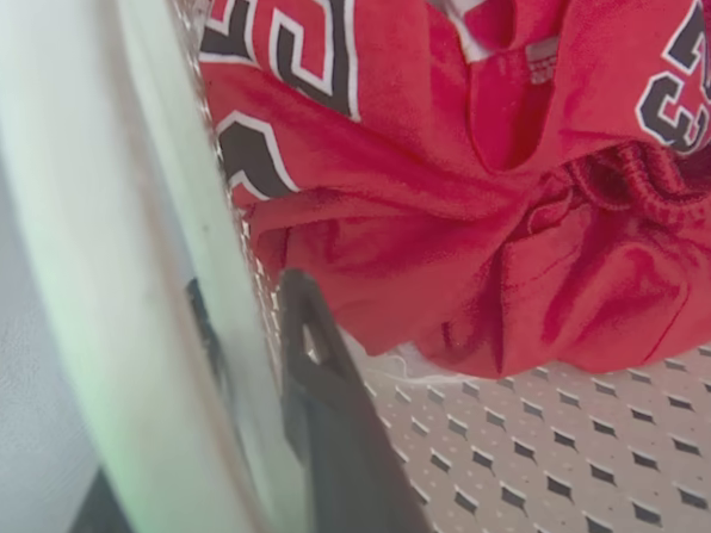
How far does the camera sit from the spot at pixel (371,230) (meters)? 0.206 meters
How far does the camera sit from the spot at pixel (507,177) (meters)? 0.197 meters
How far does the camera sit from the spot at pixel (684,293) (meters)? 0.220 meters
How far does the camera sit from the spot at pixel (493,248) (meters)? 0.210 meters
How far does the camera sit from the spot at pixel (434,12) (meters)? 0.182 meters
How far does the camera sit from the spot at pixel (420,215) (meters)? 0.206 meters
